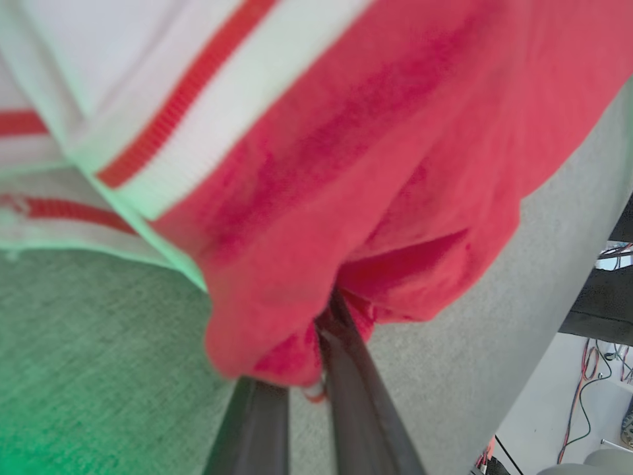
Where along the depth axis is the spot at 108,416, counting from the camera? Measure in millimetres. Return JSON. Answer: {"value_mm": 71}
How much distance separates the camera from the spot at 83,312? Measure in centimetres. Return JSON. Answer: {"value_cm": 7}
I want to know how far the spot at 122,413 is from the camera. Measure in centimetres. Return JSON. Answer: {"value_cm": 7}
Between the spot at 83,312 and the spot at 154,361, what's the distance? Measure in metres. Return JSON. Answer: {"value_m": 0.02}
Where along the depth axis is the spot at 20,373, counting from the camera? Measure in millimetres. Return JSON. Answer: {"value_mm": 62}
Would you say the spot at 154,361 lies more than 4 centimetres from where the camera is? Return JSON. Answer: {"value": true}
